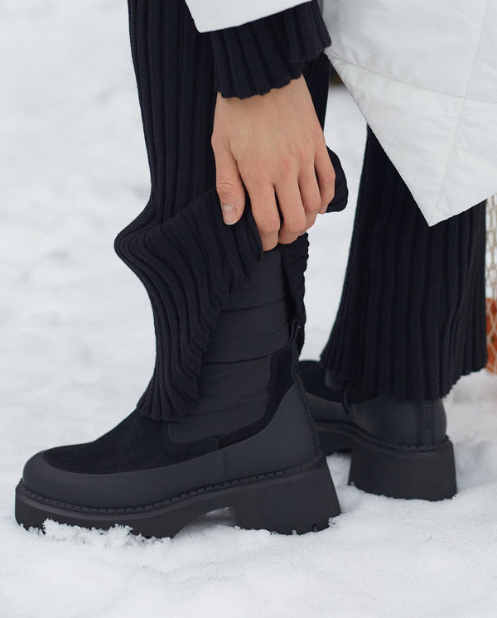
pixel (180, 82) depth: 975 millimeters
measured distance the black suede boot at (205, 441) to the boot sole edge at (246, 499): 64 millimeters
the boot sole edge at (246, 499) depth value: 1067 millimeters
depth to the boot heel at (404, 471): 1140 millimeters
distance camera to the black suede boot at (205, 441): 1064 millimeters
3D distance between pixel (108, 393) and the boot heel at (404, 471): 406 millimeters
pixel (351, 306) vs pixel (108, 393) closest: pixel (351, 306)
